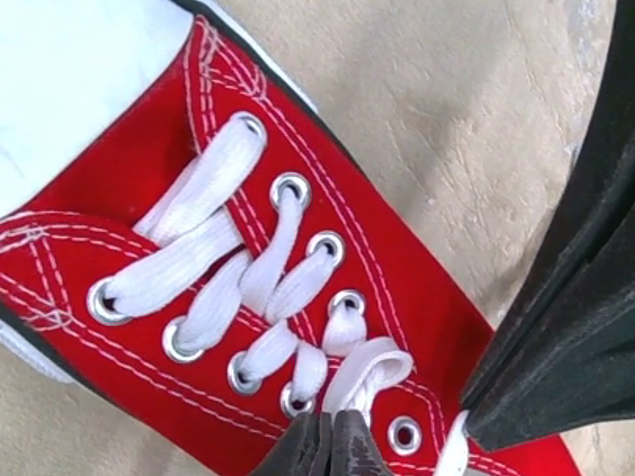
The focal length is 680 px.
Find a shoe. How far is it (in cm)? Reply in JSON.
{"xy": [105, 173], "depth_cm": 13.0}
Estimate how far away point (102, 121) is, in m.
0.128
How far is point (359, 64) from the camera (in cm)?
20.7
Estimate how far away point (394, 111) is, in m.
0.214
